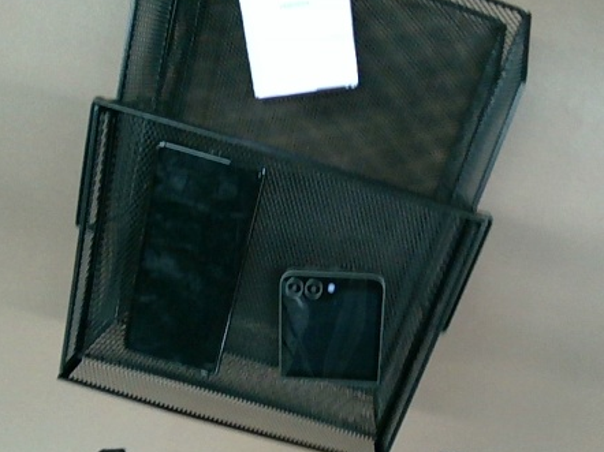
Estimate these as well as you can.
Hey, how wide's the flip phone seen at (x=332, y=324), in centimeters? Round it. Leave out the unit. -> 7
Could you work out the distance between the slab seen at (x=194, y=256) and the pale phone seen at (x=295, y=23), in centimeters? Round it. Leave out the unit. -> 17
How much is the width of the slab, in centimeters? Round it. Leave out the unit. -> 7
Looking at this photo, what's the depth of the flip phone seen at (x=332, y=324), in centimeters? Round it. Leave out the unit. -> 36
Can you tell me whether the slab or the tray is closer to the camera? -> slab
